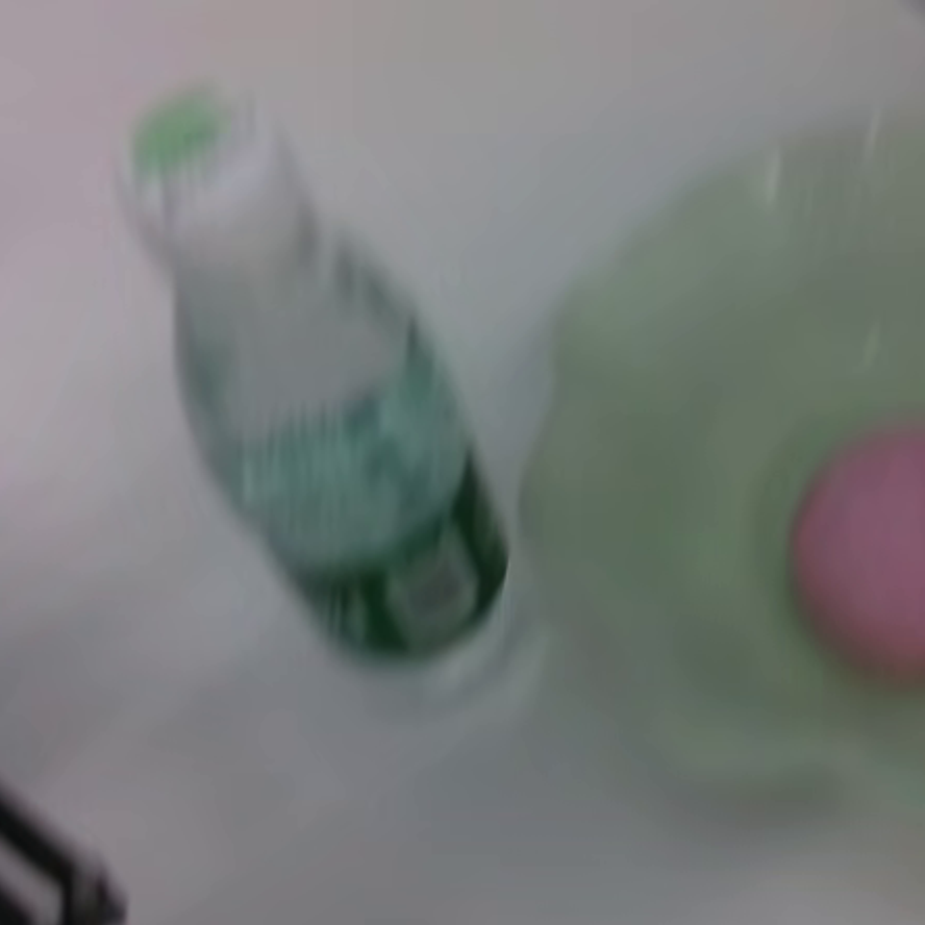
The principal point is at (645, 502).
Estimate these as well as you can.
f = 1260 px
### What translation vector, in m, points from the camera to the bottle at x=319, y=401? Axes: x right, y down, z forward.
(-0.070, -0.022, 0.272)

